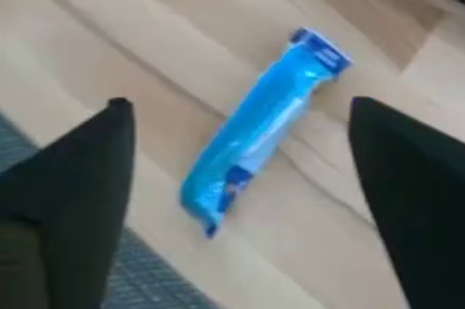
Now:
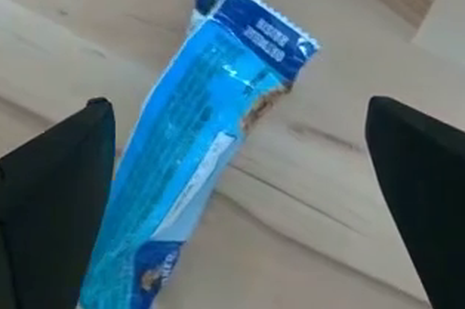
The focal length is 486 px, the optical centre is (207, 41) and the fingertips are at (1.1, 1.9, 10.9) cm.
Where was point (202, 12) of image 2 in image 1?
[293, 42]
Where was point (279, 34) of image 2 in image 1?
[334, 55]
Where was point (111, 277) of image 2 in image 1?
[210, 185]
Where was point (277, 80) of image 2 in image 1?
[330, 75]
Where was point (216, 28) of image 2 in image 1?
[301, 50]
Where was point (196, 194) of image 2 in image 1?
[268, 139]
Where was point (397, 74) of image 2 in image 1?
[387, 92]
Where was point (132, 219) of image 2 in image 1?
[228, 151]
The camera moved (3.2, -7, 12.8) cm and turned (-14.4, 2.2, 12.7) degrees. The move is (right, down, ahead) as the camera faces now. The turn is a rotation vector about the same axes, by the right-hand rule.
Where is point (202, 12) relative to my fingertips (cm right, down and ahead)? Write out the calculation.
Match in image 1: (293, 42)
Lens distortion: small
With the camera's turn undone = (293, 42) rotated by (14.4, -2.2, -12.7) degrees = (261, -99)
Shift in y = -99 - 12 = -111 px
Pixels from centre = -99 - 41 = -140 px
Depth = (focal length * move down - pixels from centre * move ahead) / shift = (486 * (-7) - (-140) * 12.8) / (-111) = (-3402 - (-1792)) / (-111) = -1610 / (-111) = 14.5 cm
Right of the camera = (x - centre x) * depth / focal length = (202 - 207) * 14.5 / 486 = -0.1 cm
Down from the camera = (y - centre y) * depth / focal length = (12 - 41) * 14.5 / 486 = -0.9 cm
Offset = (right, down, depth) - fingertips = (-0.1, -0.9, 14.5) - (1.1, 1.9, 10.9) = (-1.2, -2.8, 3.6) cm
Would the fingertips close on that exact spot? no
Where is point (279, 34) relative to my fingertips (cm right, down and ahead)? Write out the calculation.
Match in image 1: (334, 55)
Lens distortion: small
With the camera's turn undone = (334, 55) rotated by (14.4, -2.2, -12.7) degrees = (304, -95)
Shift in y = -95 - 34 = -129 px
Pixels from centre = -95 - 41 = -136 px
Depth = (focal length * move down - pixels from centre * move ahead) / shift = (486 * (-7) - (-136) * 12.8) / (-129) = (-3402 - (-1740.8)) / (-129) = -1661.2 / (-129) = 12.9 cm
Right of the camera = (x - centre x) * depth / focal length = (279 - 207) * 12.9 / 486 = 1.9 cm
Down from the camera = (y - centre y) * depth / focal length = (34 - 41) * 12.9 / 486 = -0.2 cm
Offset = (right, down, depth) - fingertips = (1.9, -0.2, 12.9) - (1.1, 1.9, 10.9) = (0.8, -2.1, 2.0) cm
Would the fingertips close on that exact spot? no
